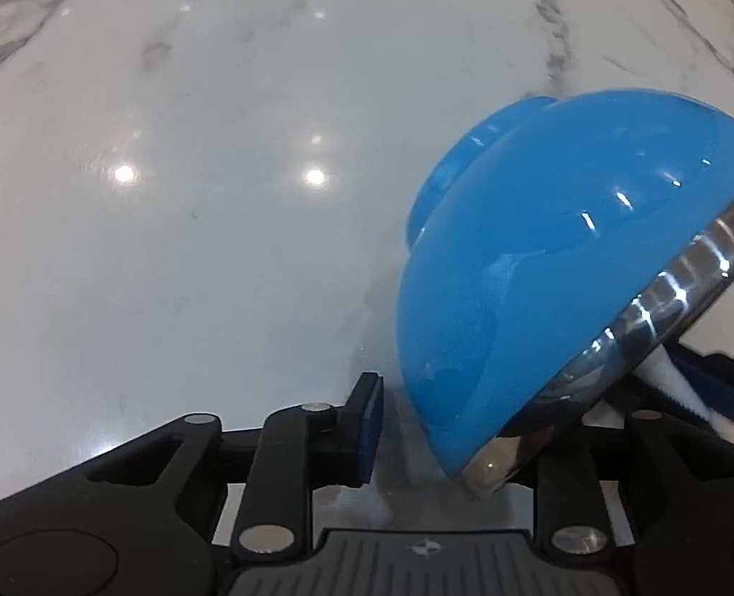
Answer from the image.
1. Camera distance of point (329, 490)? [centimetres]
17cm.
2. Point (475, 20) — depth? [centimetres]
26cm.
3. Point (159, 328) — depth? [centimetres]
17cm.
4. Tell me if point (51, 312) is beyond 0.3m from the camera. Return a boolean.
False
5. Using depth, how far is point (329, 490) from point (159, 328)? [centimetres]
8cm.
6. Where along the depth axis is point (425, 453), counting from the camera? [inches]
7in.
